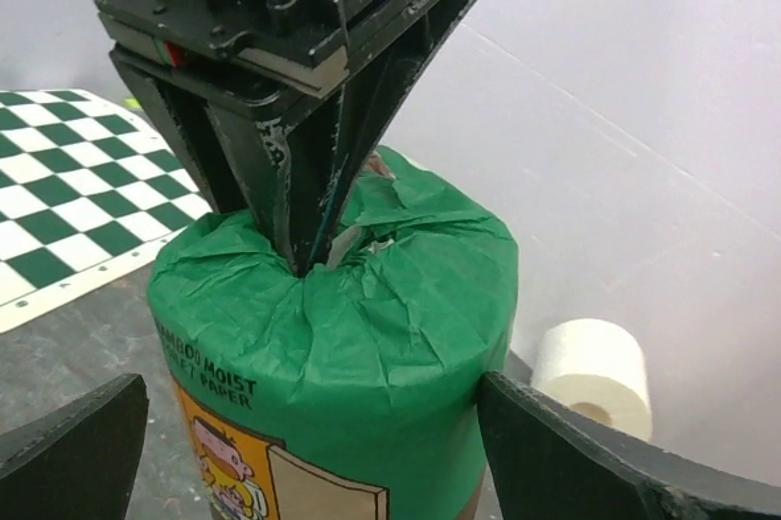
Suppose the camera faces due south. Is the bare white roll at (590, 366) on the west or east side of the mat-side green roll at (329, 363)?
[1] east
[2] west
[2]

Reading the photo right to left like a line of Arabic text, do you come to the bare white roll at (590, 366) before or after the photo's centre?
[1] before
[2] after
[1]

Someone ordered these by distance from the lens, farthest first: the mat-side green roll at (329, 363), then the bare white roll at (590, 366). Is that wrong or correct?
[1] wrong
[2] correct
[1]

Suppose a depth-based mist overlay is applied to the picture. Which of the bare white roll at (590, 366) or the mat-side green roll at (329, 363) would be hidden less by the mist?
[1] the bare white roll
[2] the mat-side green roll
[2]

